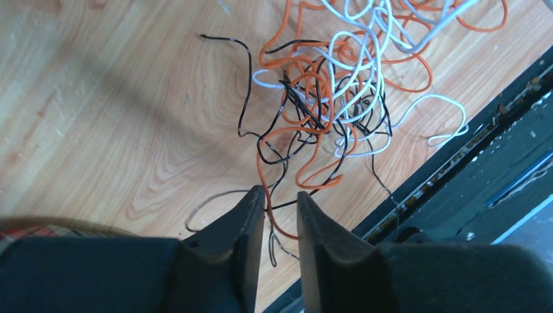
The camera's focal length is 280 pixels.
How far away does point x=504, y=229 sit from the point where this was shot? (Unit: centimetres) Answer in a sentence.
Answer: The distance between the lens and point x=504, y=229 is 31.0 cm.
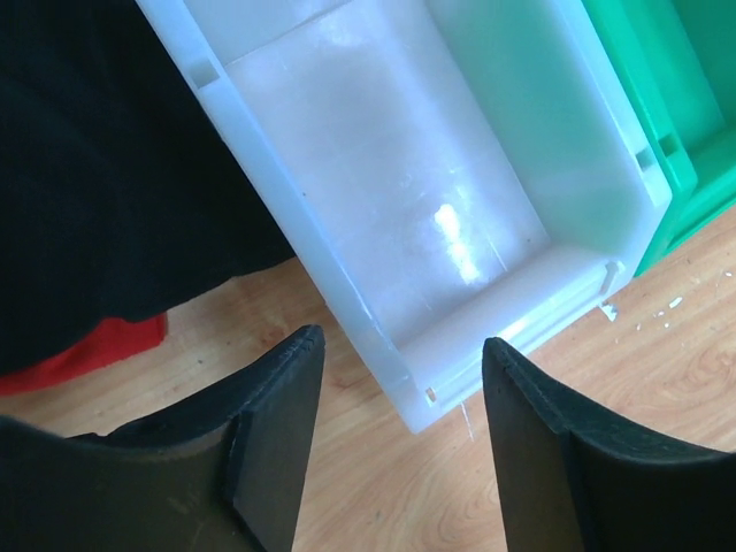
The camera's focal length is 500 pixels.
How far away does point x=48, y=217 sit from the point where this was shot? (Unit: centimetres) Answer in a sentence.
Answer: The distance between the lens and point x=48, y=217 is 17.7 cm.
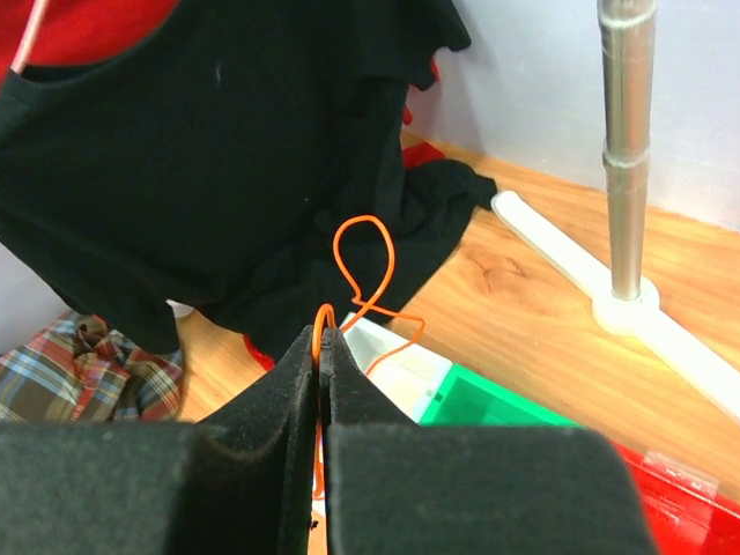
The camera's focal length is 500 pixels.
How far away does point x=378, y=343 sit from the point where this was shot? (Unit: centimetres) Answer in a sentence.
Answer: The distance between the lens and point x=378, y=343 is 51.9 cm.
